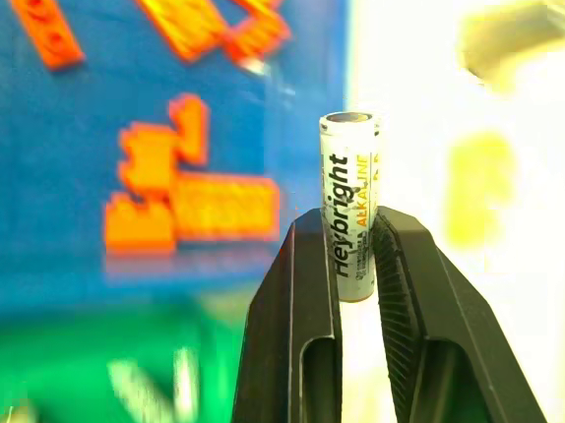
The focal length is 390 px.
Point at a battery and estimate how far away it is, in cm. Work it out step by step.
Pixel: (349, 205)
Opposite edges: (323, 207), (377, 207)
Size in the image = 377 − 323 = 54 px
Physical size ≈ 1.2 cm
Depth = focal length × physical size / size in the image = 390 × 1.2 / 54 = 8.7 cm
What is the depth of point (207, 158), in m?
0.209
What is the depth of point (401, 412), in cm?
7.0
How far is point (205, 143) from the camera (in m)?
0.209
